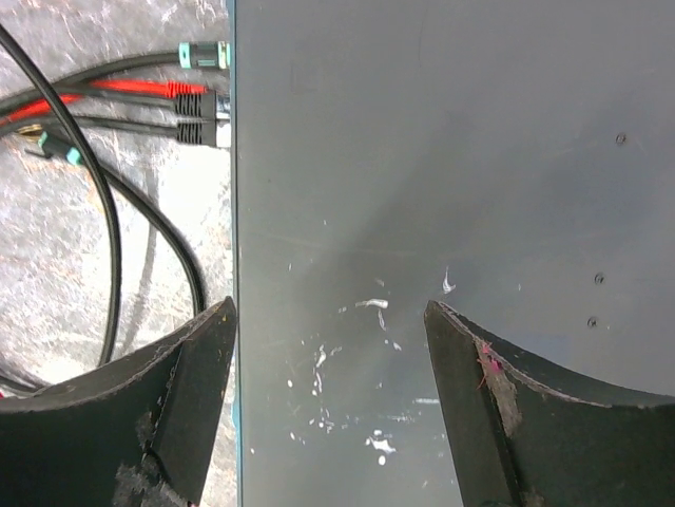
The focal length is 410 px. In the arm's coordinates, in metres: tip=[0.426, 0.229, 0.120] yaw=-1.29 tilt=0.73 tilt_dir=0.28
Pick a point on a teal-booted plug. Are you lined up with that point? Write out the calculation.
Teal-booted plug: at (53, 145)
Where the gripper would land if it went straight down: (331, 276)
Offset right in the picture ≈ -0.161 m
Offset up in the picture ≈ 0.073 m
Picture right, in the arm's axes = (cos(yaw), sin(yaw)) = (cos(-1.29), sin(-1.29)) = (0.277, -0.961)
Picture up, in the arm's axes = (-sin(yaw), cos(yaw)) = (0.961, 0.277)
Move = offset right · picture right + offset up · picture up = -0.161 · (0.277, -0.961) + 0.073 · (0.961, 0.277) = (0.026, 0.175) m
Target = tip + move = (0.426, 0.229) + (0.026, 0.175) = (0.452, 0.404) m
Distance to move = √(0.026² + 0.175²) = 0.177 m
Lined up (within 0.02 m)? 0.177 ≥ 0.02, so no
